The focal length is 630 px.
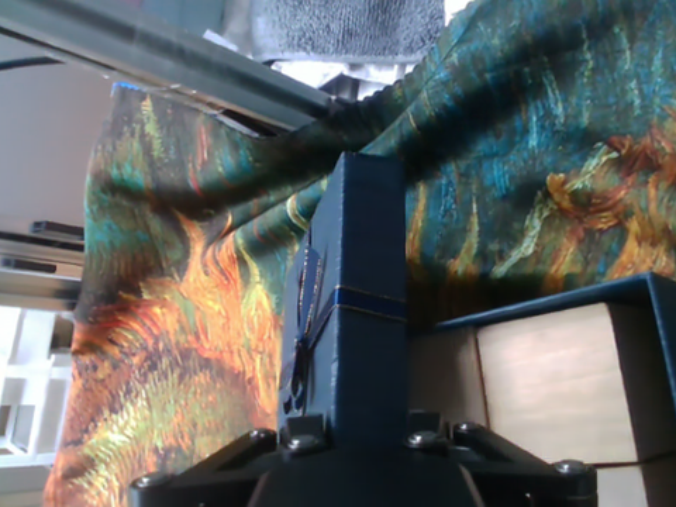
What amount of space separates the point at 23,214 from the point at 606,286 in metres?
1.667

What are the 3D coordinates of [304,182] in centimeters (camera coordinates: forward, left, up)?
(43.6, 2.3, 4.9)

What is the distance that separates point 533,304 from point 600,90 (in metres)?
0.133

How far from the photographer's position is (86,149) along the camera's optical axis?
1750mm

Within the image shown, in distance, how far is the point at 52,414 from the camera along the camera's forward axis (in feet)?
5.085

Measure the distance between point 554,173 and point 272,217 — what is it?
0.669 ft

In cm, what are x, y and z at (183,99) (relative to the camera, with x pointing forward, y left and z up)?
(36.0, 8.5, 8.6)

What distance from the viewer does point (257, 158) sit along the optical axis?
0.424 m

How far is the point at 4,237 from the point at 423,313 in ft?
4.970

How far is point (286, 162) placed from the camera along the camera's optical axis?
0.425 meters

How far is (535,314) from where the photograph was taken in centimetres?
26.0

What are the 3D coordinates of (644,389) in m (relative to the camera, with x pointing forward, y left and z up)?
(0.237, -0.116, -0.052)

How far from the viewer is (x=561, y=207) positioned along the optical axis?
0.321m

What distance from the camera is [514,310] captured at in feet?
0.850

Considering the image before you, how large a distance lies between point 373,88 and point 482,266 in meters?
0.152

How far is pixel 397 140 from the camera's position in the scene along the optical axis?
364 millimetres

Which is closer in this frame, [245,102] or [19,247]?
[245,102]

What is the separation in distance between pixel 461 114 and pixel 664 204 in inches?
4.68

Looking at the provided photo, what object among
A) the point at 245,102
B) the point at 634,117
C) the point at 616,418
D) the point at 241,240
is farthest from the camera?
the point at 241,240

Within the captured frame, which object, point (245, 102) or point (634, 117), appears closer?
point (634, 117)

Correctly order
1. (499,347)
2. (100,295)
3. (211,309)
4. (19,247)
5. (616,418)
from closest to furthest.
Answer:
1. (616,418)
2. (499,347)
3. (211,309)
4. (100,295)
5. (19,247)

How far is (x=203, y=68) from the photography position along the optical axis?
1.142 feet

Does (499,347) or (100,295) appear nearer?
(499,347)
